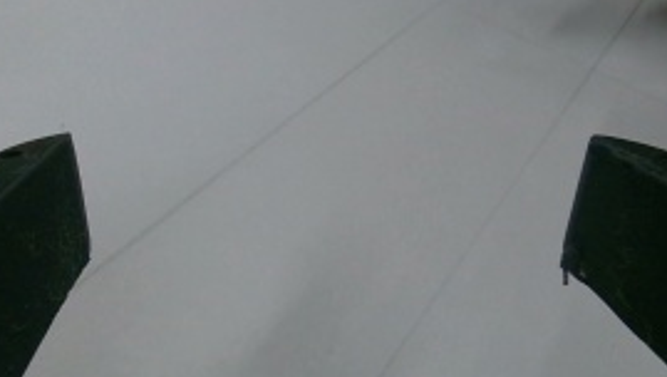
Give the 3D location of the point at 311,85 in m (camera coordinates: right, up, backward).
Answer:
(-0.011, 0.048, -0.252)

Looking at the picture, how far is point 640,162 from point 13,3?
28.4 centimetres

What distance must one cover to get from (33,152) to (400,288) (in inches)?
5.15

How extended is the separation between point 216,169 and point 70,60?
0.309 ft

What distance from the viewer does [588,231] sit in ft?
0.304

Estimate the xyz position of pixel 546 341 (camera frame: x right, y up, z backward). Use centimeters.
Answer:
(7.0, -5.0, -18.1)

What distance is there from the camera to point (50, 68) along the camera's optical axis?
23.1cm

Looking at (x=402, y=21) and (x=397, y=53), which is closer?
(x=397, y=53)

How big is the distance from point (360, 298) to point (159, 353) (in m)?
0.066

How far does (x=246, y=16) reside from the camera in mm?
284

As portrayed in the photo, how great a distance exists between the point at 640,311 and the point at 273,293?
11.3cm

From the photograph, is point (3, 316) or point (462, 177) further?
point (462, 177)

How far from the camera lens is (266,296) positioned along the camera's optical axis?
0.173m

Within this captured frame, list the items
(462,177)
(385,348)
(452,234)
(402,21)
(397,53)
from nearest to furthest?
(385,348) < (452,234) < (462,177) < (397,53) < (402,21)

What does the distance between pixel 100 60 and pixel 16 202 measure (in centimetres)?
18.9

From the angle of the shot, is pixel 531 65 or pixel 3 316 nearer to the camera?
pixel 3 316

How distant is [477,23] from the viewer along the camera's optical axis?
0.318 meters

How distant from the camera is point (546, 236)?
8.37 inches

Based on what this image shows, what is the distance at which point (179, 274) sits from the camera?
0.566ft

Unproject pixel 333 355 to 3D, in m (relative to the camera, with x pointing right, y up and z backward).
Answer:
(0.000, -0.051, -0.163)

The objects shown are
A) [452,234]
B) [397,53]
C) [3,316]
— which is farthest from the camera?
[397,53]

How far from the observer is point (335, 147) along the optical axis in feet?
0.745

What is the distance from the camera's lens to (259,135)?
22.4cm
